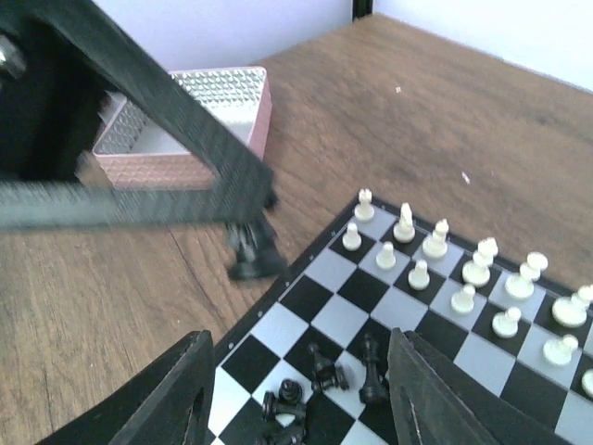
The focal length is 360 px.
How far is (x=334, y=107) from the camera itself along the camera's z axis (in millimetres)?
482

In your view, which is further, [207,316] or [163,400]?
[207,316]

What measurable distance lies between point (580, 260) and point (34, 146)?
1.240ft

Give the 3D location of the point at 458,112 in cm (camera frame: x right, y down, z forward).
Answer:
(20.5, -13.7, 45.0)

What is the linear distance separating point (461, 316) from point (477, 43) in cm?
50.3

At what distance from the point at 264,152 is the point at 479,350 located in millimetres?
302

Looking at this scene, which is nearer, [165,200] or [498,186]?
[165,200]

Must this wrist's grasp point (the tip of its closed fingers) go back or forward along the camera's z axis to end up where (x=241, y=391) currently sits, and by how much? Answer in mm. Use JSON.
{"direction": "forward", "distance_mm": 150}

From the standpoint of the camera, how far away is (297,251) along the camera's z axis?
0.34 m

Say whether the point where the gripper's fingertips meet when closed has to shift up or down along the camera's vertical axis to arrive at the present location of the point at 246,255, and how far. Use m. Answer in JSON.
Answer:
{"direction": "up", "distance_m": 0.026}

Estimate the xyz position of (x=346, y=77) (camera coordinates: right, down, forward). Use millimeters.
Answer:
(77, -213, 529)

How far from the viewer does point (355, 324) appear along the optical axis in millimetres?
268

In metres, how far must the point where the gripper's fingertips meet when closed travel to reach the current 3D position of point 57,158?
0.09

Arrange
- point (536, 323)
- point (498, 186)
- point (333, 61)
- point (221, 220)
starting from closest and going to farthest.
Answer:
point (221, 220) < point (536, 323) < point (498, 186) < point (333, 61)

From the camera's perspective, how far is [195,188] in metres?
0.09

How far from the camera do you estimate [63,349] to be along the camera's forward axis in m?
0.29

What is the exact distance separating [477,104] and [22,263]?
21.64 inches

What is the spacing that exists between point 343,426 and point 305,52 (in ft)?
1.80

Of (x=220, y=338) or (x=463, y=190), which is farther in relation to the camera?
(x=463, y=190)

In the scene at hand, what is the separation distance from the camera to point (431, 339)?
0.835ft

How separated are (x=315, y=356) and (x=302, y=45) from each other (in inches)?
20.86

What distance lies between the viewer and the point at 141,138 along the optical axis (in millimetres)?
473

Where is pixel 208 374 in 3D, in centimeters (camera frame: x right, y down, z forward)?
(-2.3, 4.0, 9.6)

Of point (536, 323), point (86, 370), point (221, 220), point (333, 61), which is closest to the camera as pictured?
point (221, 220)

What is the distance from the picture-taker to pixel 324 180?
0.39m

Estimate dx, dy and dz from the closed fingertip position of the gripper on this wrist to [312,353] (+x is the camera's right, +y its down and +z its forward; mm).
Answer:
(11, 57, 155)

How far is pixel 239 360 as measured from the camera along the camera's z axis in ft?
0.85
